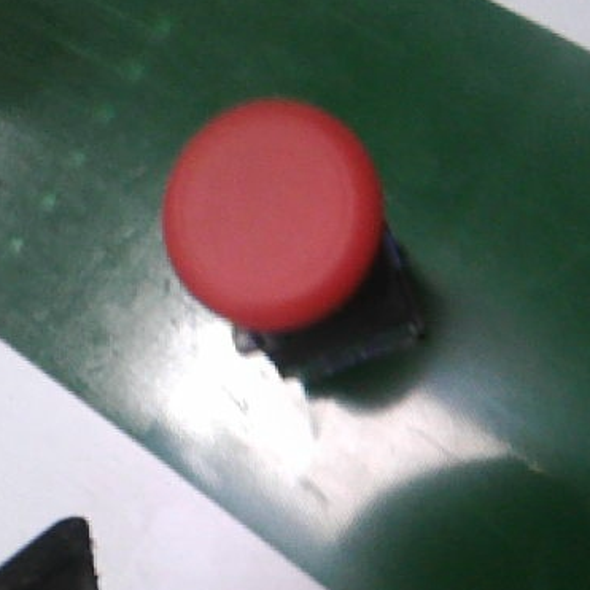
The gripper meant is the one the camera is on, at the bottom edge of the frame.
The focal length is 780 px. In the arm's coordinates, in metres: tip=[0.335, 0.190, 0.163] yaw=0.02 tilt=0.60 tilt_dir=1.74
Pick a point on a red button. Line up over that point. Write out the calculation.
Red button: pixel (272, 213)
Spot straight below the gripper: (393, 559)
Offset right in the image ≈ -0.011 m
Offset up in the image ≈ 0.052 m
Image right, in the arm's axes = (cos(yaw), sin(yaw)) = (cos(0.02), sin(0.02)) = (1.000, 0.020)
Image up, in the arm's axes = (-sin(yaw), cos(yaw)) = (-0.020, 1.000)
Move = offset right × image right + offset up × image up = -0.011 × (1.000, 0.020) + 0.052 × (-0.020, 1.000) = (-0.012, 0.052) m
New position = tip + move = (0.335, 0.190) + (-0.012, 0.052) = (0.323, 0.242) m
Distance to move = √((-0.012)² + 0.052²) = 0.053 m
Already lined up (within 0.02 m)? 0.053 ≥ 0.02, so no
